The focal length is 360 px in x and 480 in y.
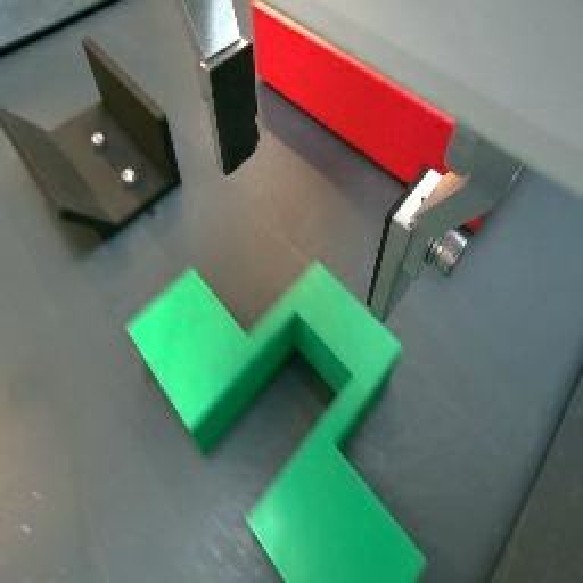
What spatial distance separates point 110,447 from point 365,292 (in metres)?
0.168

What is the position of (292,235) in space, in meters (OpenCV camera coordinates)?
(0.006, -0.030, 0.260)

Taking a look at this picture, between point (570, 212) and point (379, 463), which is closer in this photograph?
point (379, 463)

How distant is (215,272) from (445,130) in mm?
170

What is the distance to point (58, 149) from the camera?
292 millimetres

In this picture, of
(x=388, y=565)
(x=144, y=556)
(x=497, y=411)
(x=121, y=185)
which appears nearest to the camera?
(x=388, y=565)

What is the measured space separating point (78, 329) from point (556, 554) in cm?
26.9

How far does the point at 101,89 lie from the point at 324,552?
0.325 m

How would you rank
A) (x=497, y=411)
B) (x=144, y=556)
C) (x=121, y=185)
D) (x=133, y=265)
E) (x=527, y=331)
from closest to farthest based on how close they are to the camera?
(x=144, y=556)
(x=497, y=411)
(x=527, y=331)
(x=133, y=265)
(x=121, y=185)

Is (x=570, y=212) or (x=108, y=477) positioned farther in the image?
(x=570, y=212)

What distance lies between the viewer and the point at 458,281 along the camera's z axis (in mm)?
239

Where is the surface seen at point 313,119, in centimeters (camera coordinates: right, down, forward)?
(2.5, -11.6, 32.1)

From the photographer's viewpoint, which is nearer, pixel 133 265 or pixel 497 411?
pixel 497 411

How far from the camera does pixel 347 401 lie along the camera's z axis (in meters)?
0.172

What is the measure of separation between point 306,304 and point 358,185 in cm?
11.8

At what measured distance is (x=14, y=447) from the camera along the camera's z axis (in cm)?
19.5

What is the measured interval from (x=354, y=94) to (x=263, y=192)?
9.1cm

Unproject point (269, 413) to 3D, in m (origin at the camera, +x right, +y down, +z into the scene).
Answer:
(-0.009, 0.052, 0.201)

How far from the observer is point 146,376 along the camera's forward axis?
212 millimetres

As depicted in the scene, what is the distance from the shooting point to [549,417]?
19.7cm

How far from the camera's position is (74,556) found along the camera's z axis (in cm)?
17.1

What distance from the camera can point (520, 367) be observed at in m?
0.211

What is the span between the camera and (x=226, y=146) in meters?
0.178
